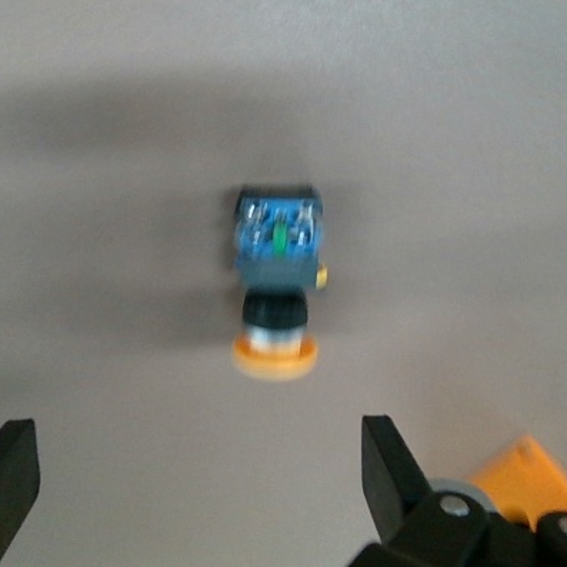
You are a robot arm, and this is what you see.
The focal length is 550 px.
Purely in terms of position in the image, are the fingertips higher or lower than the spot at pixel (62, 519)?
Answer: Higher
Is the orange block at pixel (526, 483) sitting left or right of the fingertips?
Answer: Right
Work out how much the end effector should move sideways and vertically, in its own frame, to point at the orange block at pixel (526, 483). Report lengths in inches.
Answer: 6.0 inches right and 3.0 inches down
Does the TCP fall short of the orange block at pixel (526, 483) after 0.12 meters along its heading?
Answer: No
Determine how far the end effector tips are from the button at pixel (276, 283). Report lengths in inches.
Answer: 3.2 inches
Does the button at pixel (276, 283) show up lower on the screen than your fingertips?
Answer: No
